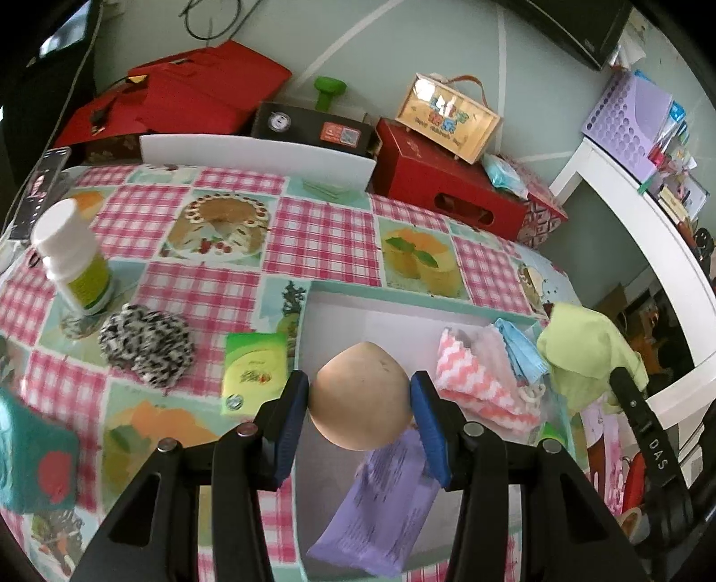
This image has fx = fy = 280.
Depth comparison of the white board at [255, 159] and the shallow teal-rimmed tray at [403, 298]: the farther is the white board.
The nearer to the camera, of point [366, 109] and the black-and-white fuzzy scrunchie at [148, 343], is the black-and-white fuzzy scrunchie at [148, 343].
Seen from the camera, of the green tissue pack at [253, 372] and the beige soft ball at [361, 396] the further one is the green tissue pack.
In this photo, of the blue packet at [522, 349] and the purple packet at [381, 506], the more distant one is the blue packet.
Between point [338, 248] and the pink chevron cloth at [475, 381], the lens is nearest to the pink chevron cloth at [475, 381].
